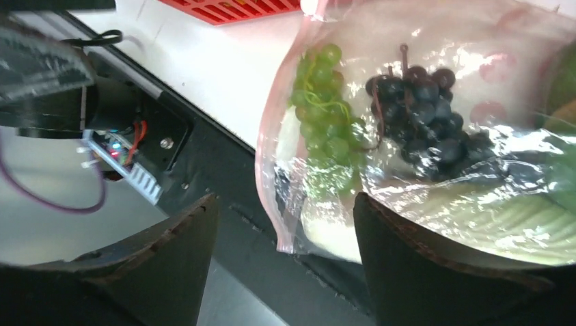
Question: Going by depth from the camera, is the surface at column 184, row 163 the nearer one relative to the surface at column 403, row 20? Reply YES or NO.
Answer: NO

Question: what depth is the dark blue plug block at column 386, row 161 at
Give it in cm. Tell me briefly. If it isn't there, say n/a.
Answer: n/a

Question: How far apart are the surface at column 199, row 177 and the cabbage at column 477, row 224 in real space, point to point (cm)? Tell me briefly. If it isn't there, say n/a.
Answer: Approximately 27.9 centimeters.

